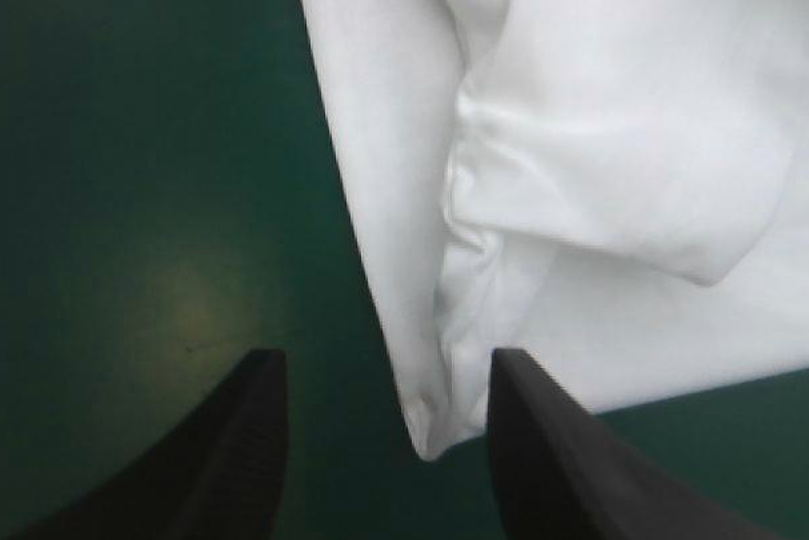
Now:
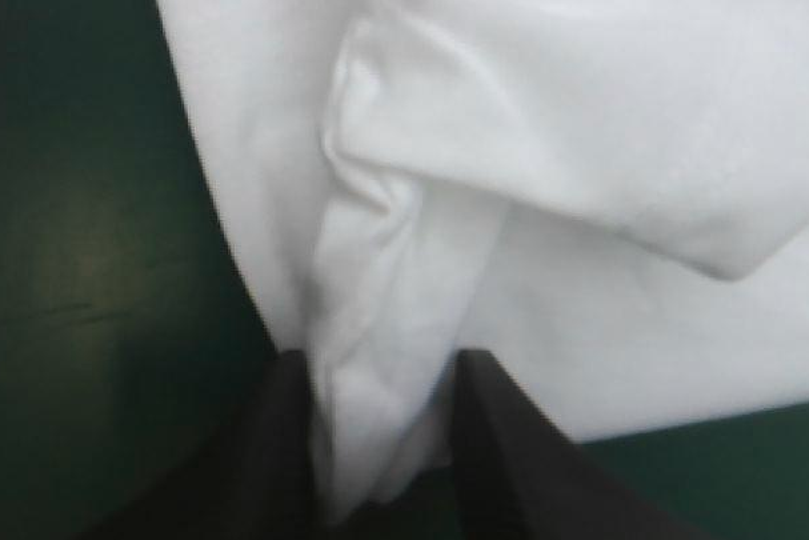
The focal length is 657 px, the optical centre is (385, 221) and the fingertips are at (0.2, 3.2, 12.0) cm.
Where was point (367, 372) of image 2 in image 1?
[472, 347]
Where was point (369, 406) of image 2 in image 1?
[474, 368]
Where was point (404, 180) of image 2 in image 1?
[492, 233]
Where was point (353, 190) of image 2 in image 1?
[462, 239]
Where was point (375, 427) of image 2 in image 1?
[476, 382]
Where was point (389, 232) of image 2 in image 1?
[485, 263]
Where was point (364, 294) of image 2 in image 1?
[470, 299]
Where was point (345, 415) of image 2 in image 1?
[459, 373]
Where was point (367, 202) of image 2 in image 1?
[470, 246]
